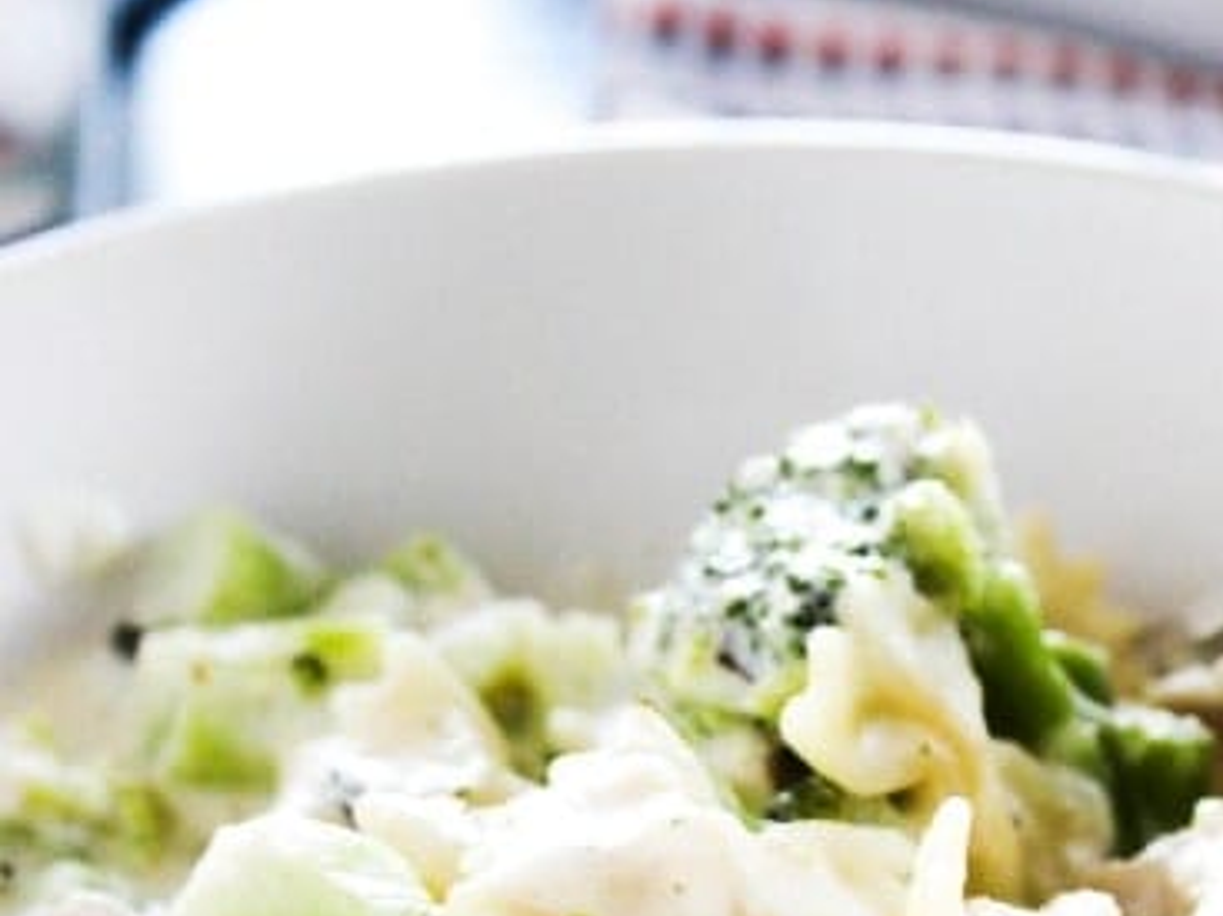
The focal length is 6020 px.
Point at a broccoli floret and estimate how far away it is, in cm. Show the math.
Location: (951, 564)
Opposite edges: (691, 537), (1211, 751)
Apparent span = sqrt((1211 - 691)^2 + (751 - 537)^2) = 562 px
Real span ≈ 4.8 cm
Depth = focal length * real span / apparent span = 6020 * 4.8 / 562 = 51.4 cm
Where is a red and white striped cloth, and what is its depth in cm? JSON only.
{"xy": [1014, 84], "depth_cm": 68.6}
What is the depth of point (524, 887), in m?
0.476
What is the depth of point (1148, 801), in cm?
52.3
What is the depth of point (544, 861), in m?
0.477
